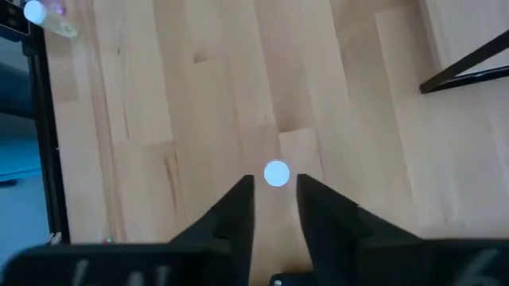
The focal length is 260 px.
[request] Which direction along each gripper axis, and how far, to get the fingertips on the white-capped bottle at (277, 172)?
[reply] 0.014 m to the right, then 0.066 m down, then 0.139 m forward
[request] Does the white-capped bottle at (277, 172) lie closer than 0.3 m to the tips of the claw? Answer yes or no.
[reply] yes
